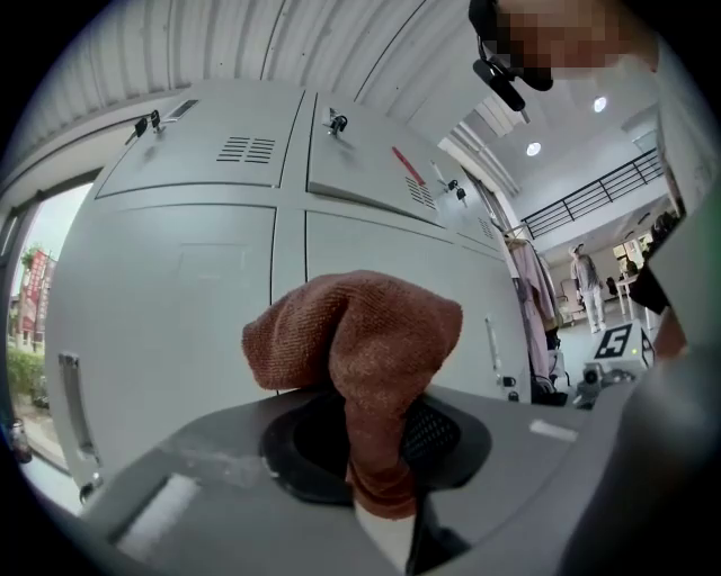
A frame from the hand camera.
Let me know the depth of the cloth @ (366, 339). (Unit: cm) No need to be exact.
It's about 6 cm away.
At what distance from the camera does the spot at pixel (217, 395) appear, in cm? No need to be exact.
Approximately 9 cm.
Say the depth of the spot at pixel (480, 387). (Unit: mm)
The camera is 225 mm from the spot at pixel (480, 387).
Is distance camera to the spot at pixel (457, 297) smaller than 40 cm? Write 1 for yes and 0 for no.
1
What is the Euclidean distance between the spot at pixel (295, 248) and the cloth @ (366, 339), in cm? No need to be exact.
It's about 12 cm.
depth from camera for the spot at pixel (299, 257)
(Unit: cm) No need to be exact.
Around 15 cm.
